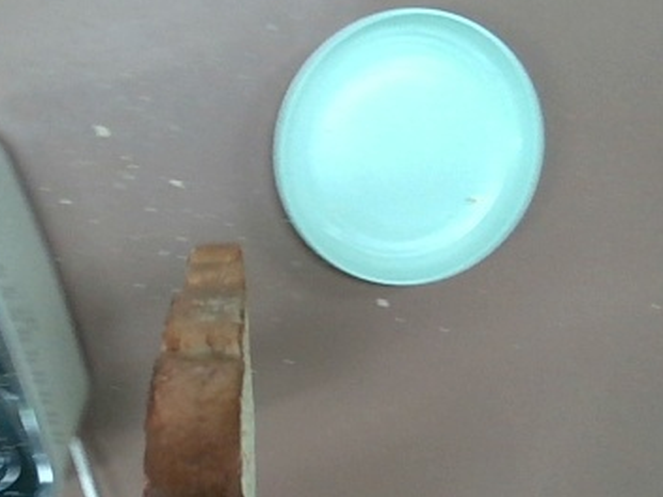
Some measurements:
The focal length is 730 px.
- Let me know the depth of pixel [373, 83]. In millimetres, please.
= 553
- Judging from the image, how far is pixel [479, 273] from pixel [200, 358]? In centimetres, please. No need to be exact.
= 48
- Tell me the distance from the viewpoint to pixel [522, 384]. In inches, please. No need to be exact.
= 25
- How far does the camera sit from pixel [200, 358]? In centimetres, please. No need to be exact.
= 15
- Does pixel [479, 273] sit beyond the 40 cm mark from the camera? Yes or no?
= yes
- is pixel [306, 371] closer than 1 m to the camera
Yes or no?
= yes
